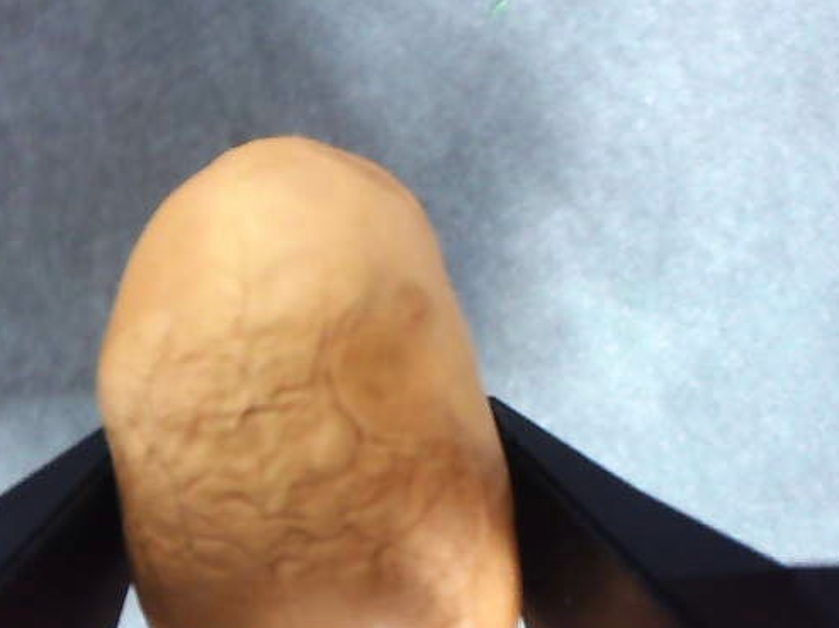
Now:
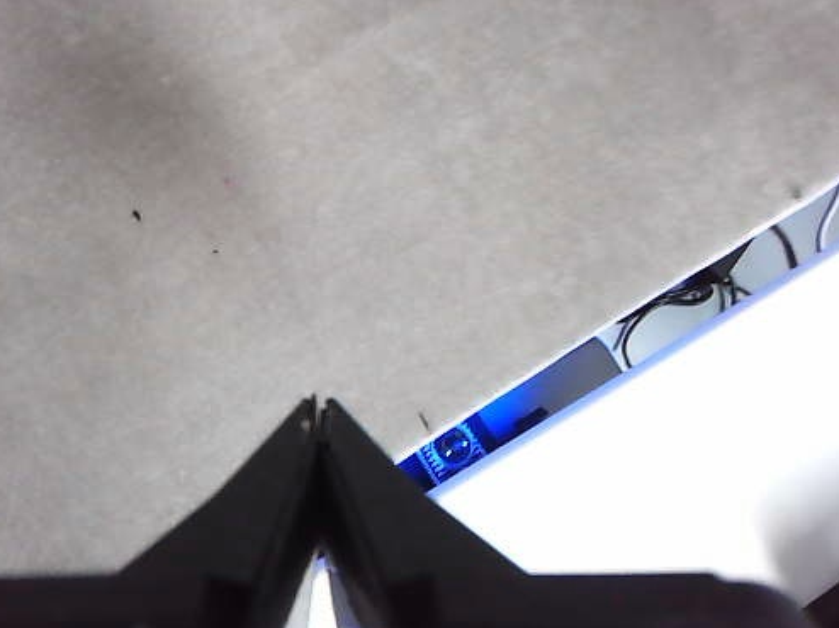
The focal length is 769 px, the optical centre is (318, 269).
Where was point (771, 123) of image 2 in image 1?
out of view
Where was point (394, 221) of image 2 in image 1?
out of view
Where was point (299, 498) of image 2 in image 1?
on the gripper
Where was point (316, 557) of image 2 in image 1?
on the gripper
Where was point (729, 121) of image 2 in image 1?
out of view
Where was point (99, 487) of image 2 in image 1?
out of view
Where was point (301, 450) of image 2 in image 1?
on the gripper
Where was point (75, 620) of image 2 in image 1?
on the gripper
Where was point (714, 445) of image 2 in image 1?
out of view
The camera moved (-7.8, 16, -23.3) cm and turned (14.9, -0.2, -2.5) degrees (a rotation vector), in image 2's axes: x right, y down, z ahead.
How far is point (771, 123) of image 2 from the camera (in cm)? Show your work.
Match in image 1: out of view, so can't triangulate
Depth by eye ≈ 38.3 cm
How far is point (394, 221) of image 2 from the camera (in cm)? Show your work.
Match in image 1: out of view, so can't triangulate
Depth by eye ≈ 35.2 cm
